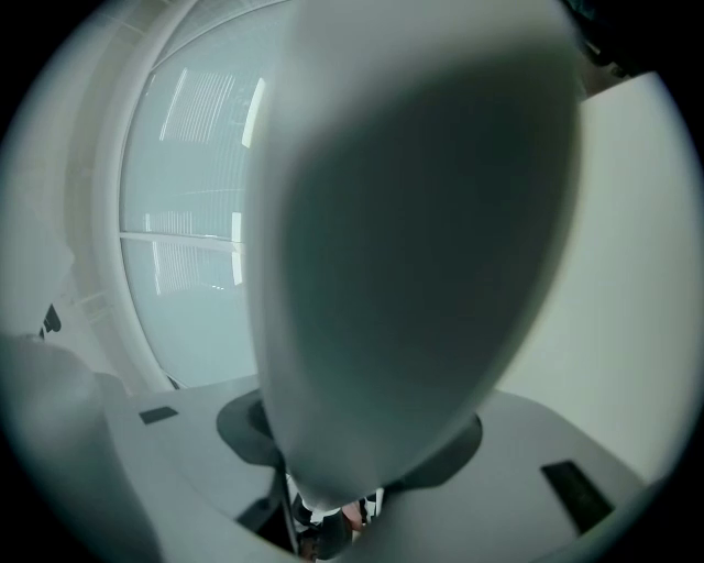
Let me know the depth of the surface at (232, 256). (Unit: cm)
Somewhere near 39.9 centimeters.
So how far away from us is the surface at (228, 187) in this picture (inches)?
Approximately 13.3 inches.
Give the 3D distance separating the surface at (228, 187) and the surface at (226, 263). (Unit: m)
Straight line: 0.207 meters.
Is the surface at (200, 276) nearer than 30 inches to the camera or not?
Yep
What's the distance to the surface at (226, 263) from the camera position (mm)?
404 millimeters, roughly.
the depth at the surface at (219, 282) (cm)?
42.3 centimeters from the camera.
